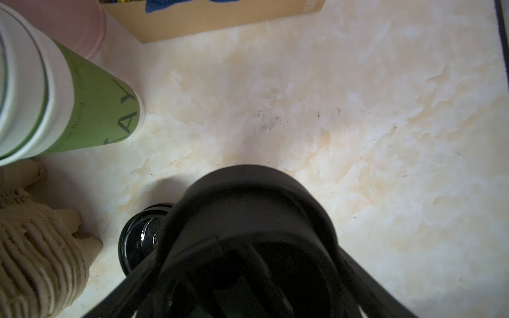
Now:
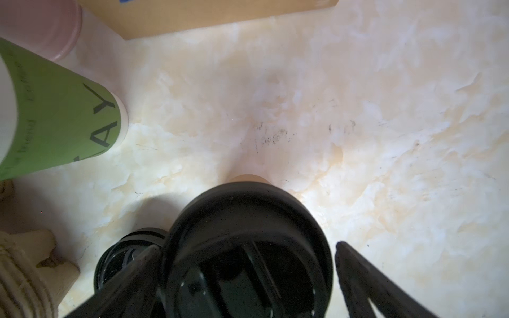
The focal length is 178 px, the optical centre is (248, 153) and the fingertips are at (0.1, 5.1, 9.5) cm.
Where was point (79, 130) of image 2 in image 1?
[110, 115]
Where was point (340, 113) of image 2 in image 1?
[327, 102]
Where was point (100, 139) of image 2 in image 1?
[124, 125]
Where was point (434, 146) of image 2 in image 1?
[409, 128]
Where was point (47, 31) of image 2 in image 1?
[79, 38]
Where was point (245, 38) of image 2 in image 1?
[244, 39]
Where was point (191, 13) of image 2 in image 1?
[199, 20]
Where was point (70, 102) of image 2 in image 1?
[105, 92]
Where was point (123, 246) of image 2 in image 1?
[143, 216]
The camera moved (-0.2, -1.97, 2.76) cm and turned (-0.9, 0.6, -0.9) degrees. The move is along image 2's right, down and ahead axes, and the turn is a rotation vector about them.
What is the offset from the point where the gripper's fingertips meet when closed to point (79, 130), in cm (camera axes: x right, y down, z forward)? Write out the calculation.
In image 1: (110, 115)
Lens distortion: small
Corrected for the turn = (110, 115) rotated by (0.9, -0.6, 0.9) degrees = (107, 110)
Parallax in x = 107 − 79 = 28 px
Pixels from centre = 107 − 248 = -141 px
Depth = (focal length × move right − pixels from centre × move ahead) ÷ parallax = (178 × (-0.2) − (-141) × 2.76) ÷ 28 = (-35.6 − (-389.16)) ÷ 28 = 353.56 ÷ 28 = 12.6 cm
Right of the camera = (x − centre x) × depth ÷ focal length = (79 − 248) × 12.6 ÷ 178 = -12.0 cm
Down from the camera = (y − centre y) × depth ÷ focal length = (130 − 153) × 12.6 ÷ 178 = -1.6 cm
Offset = (right, down, depth) − fingertips = (-12.0, -1.6, 12.6) − (0.1, 5.1, 9.5) = (-12.1, -6.7, 3.1) cm
Between the fingers? no
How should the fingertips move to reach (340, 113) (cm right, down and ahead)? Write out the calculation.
In image 1: (327, 102)
Lens distortion: small
Corrected for the turn = (327, 102) rotated by (0.9, -0.6, 0.9) degrees = (326, 100)
Parallax in x = 326 − 340 = -14 px
Pixels from centre = 326 − 248 = 78 px
Depth = (focal length × move right − pixels from centre × move ahead) ÷ parallax = (178 × (-0.2) − 78 × 2.76) ÷ (-14) = (-35.6 − 215.28) ÷ (-14) = -250.88 ÷ (-14) = 17.9 cm
Right of the camera ≈ 9.3 cm
Down from the camera ≈ -3.7 cm
Offset = (right, down, depth) − fingertips = (9.3, -3.7, 17.9) − (0.1, 5.1, 9.5) = (9.2, -8.8, 8.4) cm
Between the fingers? no
